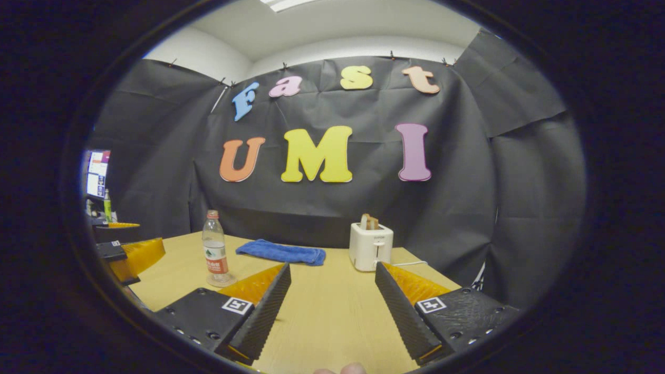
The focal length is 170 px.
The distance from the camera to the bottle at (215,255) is 0.312 m.
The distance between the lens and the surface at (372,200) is 0.719 m.
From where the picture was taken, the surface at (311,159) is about 0.806 m away.
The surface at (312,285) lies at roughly 0.412 m from the camera.
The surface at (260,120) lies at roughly 0.931 m from the camera.
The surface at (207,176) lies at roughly 0.895 m from the camera.
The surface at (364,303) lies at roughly 0.313 m from the camera.
